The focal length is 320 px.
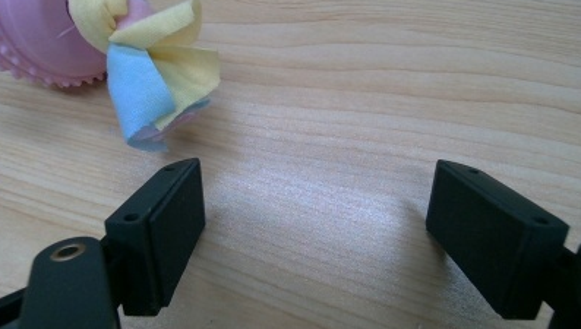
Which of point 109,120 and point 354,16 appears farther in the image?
point 354,16

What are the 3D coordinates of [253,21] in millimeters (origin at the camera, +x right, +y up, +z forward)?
(-17, 67, 149)

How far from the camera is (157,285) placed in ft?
0.20

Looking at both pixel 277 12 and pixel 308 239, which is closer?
pixel 308 239

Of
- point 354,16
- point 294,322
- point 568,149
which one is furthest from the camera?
point 354,16

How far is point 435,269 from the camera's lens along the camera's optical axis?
0.312ft

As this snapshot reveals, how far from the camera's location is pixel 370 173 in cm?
11.1

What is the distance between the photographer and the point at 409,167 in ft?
0.37

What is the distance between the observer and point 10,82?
0.431ft

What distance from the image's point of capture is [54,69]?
106mm

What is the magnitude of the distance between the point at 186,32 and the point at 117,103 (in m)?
0.03

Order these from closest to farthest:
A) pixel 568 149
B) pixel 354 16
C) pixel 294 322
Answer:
pixel 294 322 → pixel 568 149 → pixel 354 16

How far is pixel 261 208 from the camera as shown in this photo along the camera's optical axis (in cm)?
10.5

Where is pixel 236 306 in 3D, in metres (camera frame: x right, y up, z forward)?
(-0.015, -0.041, 0.090)

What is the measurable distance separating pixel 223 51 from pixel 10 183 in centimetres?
9.3

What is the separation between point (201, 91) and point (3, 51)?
61 mm

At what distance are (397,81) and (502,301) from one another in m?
0.09

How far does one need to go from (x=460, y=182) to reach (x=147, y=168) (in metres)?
0.10

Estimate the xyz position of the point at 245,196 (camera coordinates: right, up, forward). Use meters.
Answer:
(-0.015, -0.011, 0.107)

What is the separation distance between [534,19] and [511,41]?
0.02 metres

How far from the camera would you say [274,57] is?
5.43 inches

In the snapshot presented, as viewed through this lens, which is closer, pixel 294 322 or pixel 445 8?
pixel 294 322

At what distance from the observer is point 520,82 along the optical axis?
0.13 meters
